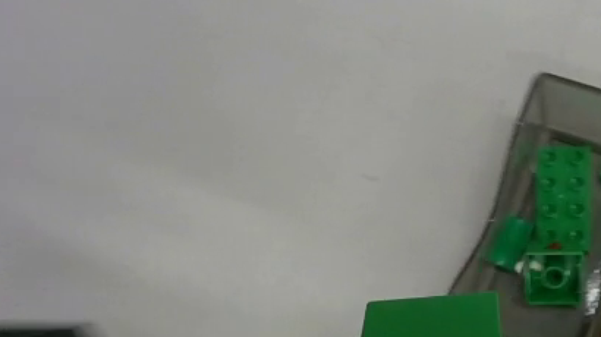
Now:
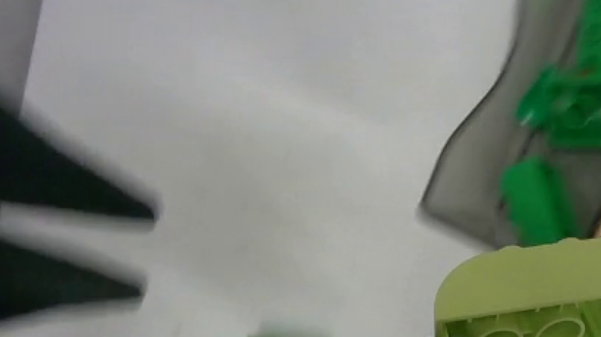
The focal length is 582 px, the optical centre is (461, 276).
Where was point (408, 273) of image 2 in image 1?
out of view
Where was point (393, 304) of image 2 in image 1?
out of view
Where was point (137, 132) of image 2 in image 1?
[36, 268]
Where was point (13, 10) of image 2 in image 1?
out of view
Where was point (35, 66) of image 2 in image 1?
out of view
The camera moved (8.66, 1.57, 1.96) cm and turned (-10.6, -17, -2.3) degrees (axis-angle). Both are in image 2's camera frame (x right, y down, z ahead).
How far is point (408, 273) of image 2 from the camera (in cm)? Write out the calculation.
In image 1: out of view, so can't triangulate
Depth: about 34.6 cm
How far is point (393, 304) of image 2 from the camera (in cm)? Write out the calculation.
In image 1: out of view, so can't triangulate
Depth: about 35.1 cm
